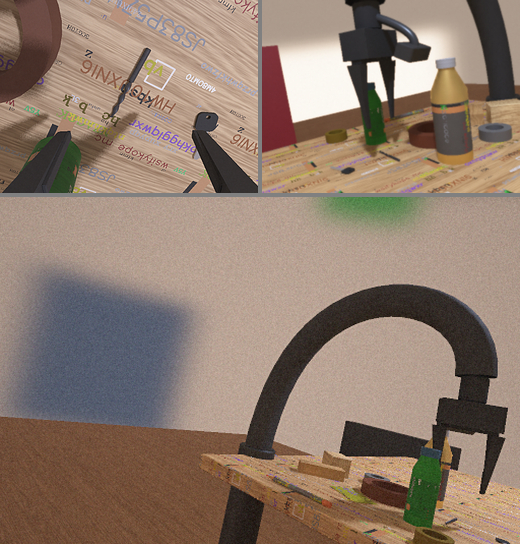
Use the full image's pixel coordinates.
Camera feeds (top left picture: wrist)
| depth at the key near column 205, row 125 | 189 mm |
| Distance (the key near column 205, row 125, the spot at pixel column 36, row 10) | 158 mm |
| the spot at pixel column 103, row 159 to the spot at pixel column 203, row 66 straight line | 124 mm |
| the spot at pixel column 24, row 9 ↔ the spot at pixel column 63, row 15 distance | 30 mm |
